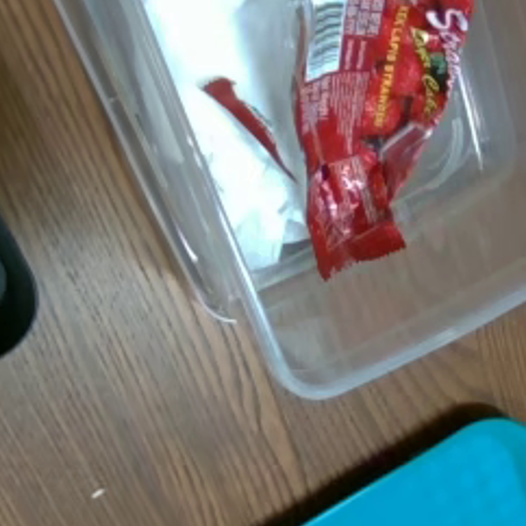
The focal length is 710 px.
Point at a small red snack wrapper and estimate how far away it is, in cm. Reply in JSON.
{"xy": [385, 27], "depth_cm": 26.7}
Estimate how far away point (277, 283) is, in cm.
33.3
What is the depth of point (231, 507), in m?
0.369
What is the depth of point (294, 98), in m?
0.285
